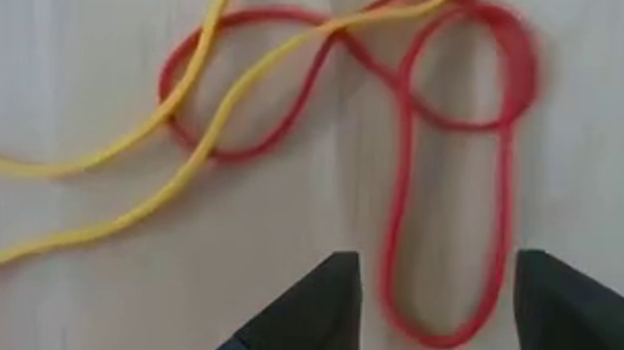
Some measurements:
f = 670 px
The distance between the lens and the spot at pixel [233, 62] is 12.5 cm.
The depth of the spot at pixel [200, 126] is 12.4 cm.
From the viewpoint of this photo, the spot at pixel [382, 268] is 12.8 cm away.
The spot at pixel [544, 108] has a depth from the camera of 13.2 cm.
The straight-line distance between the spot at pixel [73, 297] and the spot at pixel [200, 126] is 3.7 cm.
